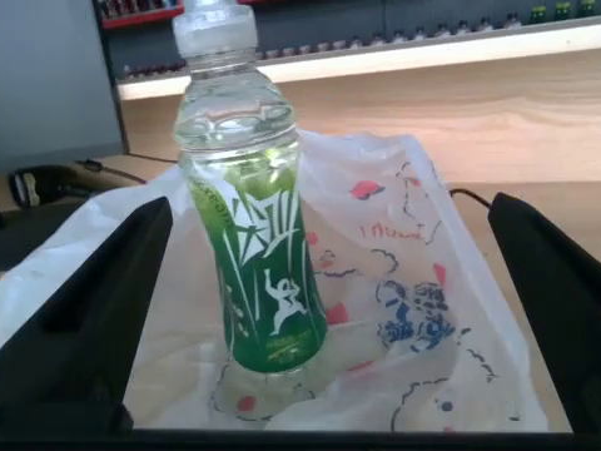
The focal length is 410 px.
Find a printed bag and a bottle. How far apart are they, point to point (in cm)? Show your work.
Printed bag: pixel (418, 312), depth ~ 31.4 cm
Bottle: pixel (262, 262), depth ~ 23.9 cm
Difference in the image plane ~ 12.0 cm
Depth difference = 31.4 - 23.9 = 7.5 cm
Straight-line distance = sqrt(difference in the image plane**2 + depth difference**2) = sqrt(12.0**2 + 7.5**2) = 14.2 cm
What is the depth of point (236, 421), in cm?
25.5
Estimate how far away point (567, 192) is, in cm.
48.2
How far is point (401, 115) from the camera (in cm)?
52.2
